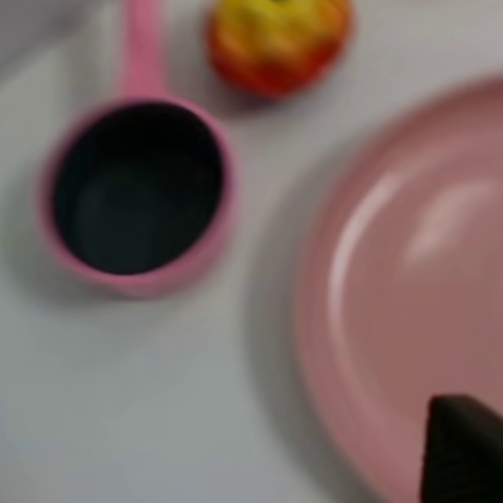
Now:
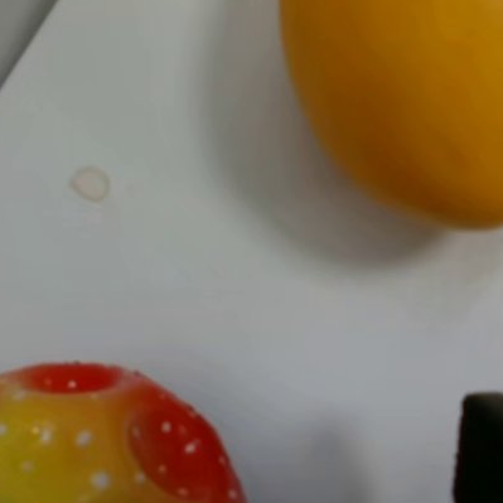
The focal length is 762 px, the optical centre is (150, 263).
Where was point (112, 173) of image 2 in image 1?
out of view
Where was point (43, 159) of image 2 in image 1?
out of view
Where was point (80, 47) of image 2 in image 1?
out of view
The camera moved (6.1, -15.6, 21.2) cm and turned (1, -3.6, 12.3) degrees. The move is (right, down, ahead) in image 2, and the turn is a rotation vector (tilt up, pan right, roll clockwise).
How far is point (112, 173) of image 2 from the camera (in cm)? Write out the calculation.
In image 1: out of view, so can't triangulate
Depth by eye ≈ 17.3 cm
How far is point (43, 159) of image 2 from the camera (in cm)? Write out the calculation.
In image 1: out of view, so can't triangulate
Depth by eye ≈ 17.6 cm
